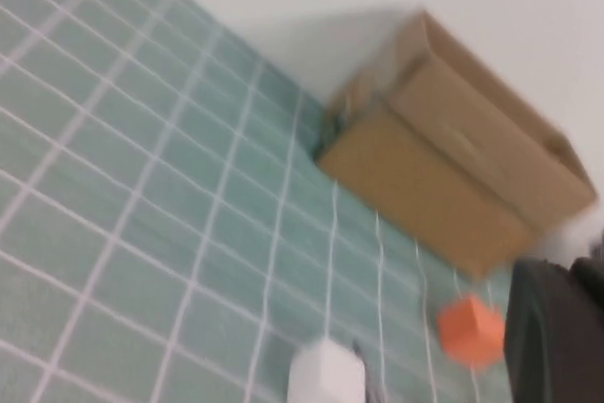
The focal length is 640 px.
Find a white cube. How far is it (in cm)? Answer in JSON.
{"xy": [326, 383], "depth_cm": 32.6}
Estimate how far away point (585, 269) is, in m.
0.106
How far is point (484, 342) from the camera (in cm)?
46.1
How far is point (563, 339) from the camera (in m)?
0.081
